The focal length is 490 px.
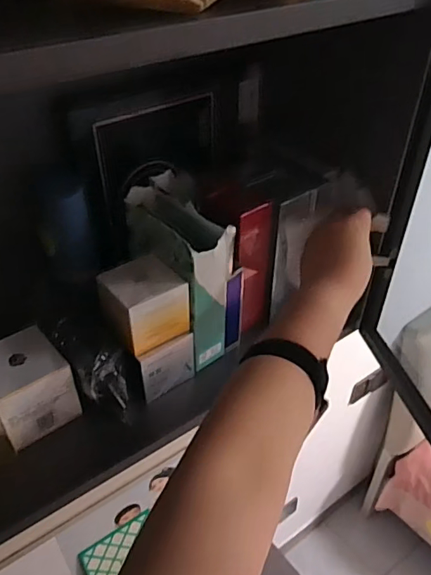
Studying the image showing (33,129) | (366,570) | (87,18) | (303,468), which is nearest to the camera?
(87,18)

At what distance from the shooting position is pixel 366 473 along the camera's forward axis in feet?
6.580

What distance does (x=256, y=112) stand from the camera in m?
0.644

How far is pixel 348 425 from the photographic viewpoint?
5.977ft

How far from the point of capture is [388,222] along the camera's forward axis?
0.562m

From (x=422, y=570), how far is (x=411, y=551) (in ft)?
0.381

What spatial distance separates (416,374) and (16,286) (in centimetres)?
143.6

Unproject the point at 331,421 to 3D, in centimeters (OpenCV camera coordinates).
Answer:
(42.3, 49.6, 179.6)

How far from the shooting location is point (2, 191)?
55.2 cm

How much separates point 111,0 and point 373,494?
214.2 centimetres

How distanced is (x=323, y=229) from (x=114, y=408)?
0.954 ft

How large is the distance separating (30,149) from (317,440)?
1535 mm

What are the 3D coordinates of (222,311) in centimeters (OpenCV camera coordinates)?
(0.8, 2.8, 55.3)

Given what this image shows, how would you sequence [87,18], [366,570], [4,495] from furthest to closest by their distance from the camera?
[366,570] > [4,495] > [87,18]

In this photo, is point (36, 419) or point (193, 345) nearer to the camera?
point (36, 419)

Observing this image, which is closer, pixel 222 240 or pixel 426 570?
pixel 222 240

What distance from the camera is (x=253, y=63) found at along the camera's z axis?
0.623 metres

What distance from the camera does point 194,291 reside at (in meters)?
0.503

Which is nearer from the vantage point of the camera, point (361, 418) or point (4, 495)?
point (4, 495)

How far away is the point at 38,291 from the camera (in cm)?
57.6

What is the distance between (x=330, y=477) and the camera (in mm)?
1880

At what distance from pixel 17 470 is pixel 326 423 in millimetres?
1462

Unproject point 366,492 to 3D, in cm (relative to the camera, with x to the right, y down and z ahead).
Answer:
(63.6, 86.9, 205.0)
